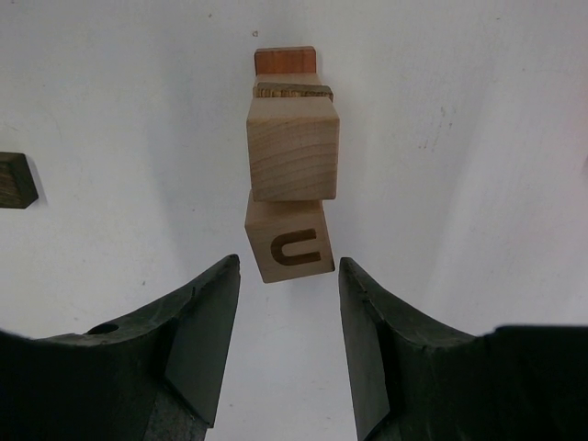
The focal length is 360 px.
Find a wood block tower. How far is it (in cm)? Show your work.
Pixel: (292, 119)
Edges: (249, 164), (336, 165)
Apparent span = sqrt((336 - 249)**2 + (165 - 164)**2) = 87 px
Physical span ~ 2.9 cm
Depth = focal length * physical span / apparent span = 360 * 2.9 / 87 = 12.0 cm
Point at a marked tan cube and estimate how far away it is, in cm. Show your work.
Pixel: (287, 231)
Edges: (249, 240), (325, 226)
Apparent span = sqrt((325 - 249)**2 + (240 - 226)**2) = 77 px
Physical span ~ 2.8 cm
Depth = focal length * physical span / apparent span = 360 * 2.8 / 77 = 13.1 cm
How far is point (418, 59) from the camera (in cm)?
18.8
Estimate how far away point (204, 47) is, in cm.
18.0
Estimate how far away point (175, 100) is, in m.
0.193
